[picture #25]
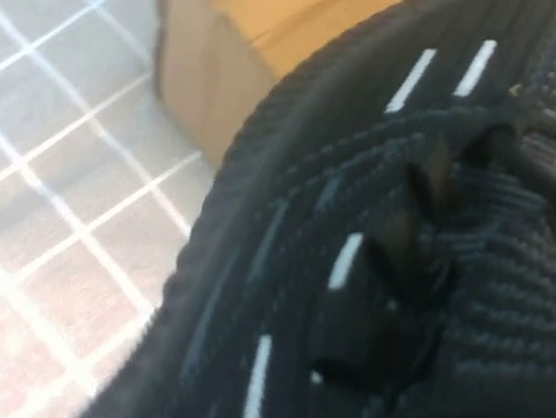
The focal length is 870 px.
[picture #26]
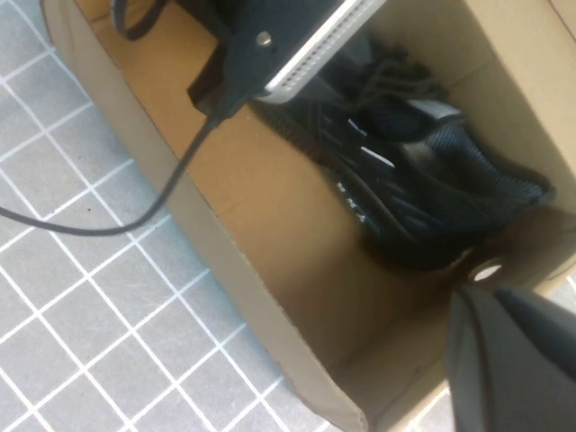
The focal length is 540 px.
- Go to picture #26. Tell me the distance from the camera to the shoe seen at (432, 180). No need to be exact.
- 37cm
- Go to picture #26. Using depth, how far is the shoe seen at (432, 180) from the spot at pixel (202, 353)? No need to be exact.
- 20cm
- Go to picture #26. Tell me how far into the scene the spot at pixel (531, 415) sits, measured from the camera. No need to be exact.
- 7cm
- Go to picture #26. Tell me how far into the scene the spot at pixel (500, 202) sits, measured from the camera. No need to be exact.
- 36cm
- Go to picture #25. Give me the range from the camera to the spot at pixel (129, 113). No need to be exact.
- 44cm
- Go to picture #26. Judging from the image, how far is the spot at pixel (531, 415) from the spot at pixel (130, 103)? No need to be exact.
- 26cm
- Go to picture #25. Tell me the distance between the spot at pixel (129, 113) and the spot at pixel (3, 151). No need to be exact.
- 6cm
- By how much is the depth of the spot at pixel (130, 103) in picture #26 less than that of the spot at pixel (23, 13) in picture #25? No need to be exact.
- 16cm
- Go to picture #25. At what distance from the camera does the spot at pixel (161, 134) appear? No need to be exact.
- 44cm
